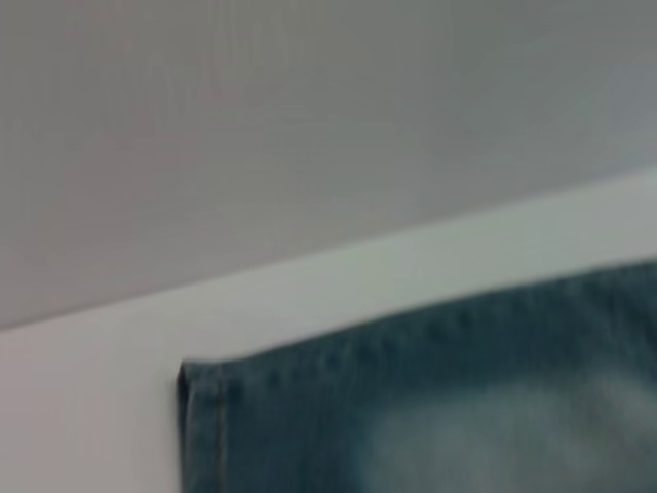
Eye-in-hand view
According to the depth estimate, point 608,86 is 470 mm from the camera.
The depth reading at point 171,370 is 366 mm.
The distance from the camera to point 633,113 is 499 mm.
